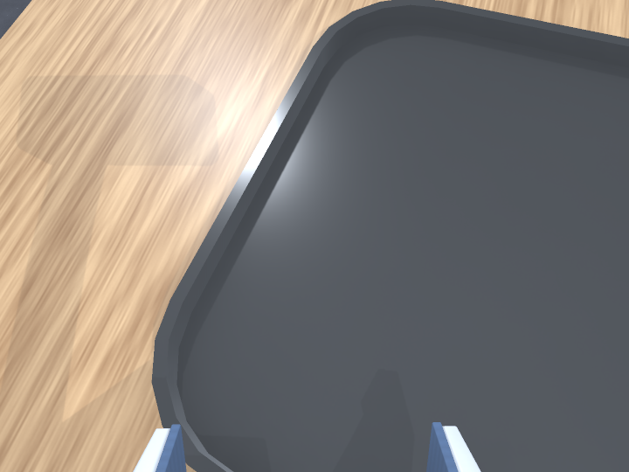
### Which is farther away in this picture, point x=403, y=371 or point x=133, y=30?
point x=133, y=30

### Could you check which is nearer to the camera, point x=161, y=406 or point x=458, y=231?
point x=161, y=406

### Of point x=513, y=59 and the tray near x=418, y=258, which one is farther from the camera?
point x=513, y=59

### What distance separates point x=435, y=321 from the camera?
0.161 meters

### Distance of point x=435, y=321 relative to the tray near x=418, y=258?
0.023 meters

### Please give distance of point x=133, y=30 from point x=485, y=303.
0.207 meters

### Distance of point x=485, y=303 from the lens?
0.162 meters

